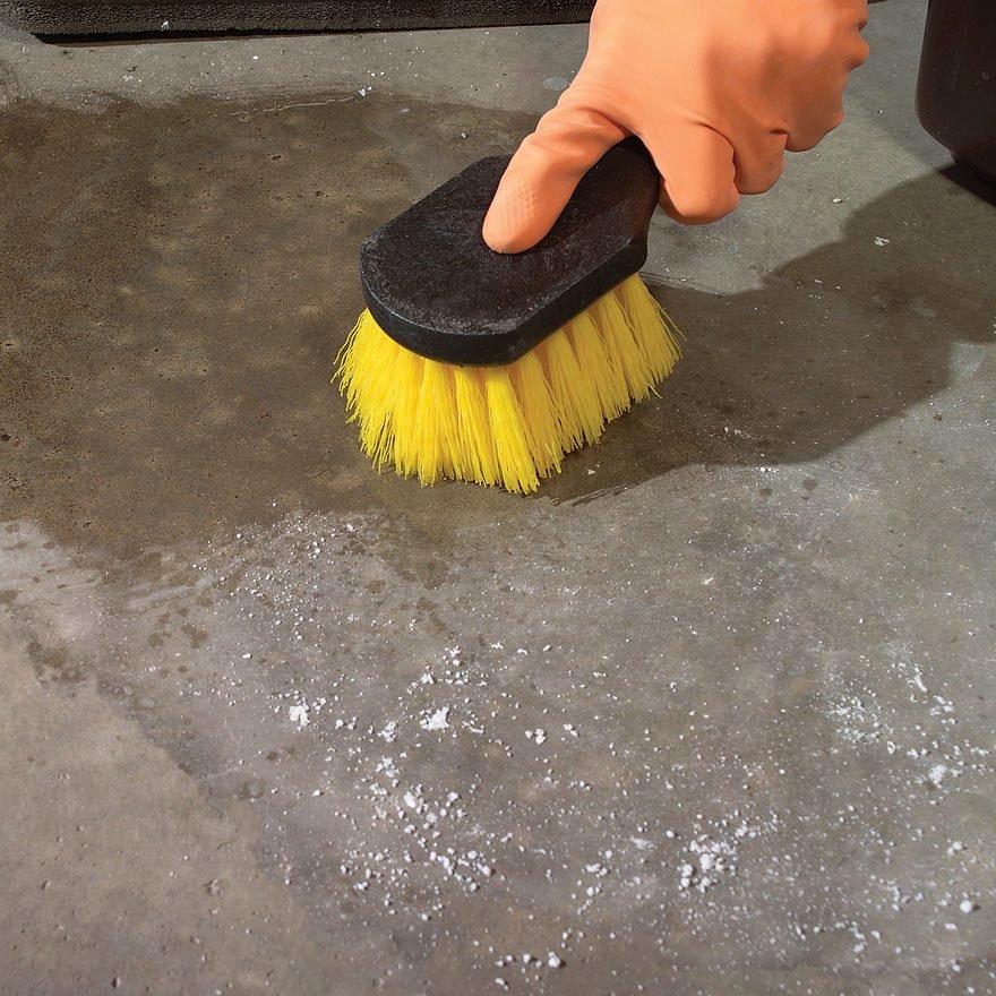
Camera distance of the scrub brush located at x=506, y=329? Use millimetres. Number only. 658
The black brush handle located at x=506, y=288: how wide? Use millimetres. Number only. 64
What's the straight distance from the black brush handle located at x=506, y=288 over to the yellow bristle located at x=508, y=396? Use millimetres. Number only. 42
